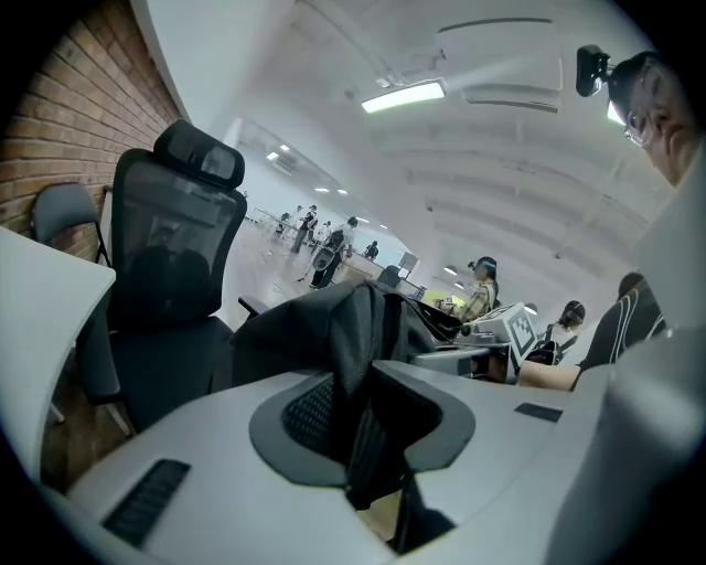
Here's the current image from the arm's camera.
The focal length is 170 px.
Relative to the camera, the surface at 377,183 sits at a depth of 3431 millimetres.
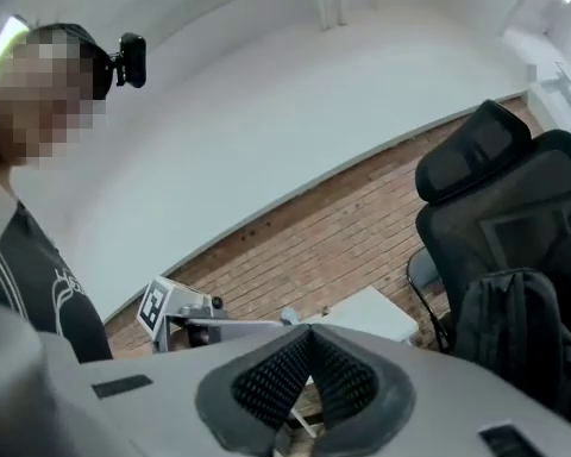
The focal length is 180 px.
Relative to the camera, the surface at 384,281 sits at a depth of 886 millimetres.
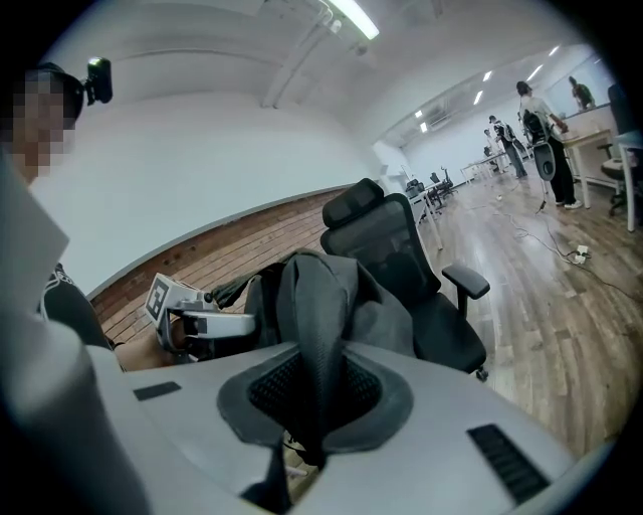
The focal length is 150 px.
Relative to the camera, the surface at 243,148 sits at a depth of 989 millimetres.
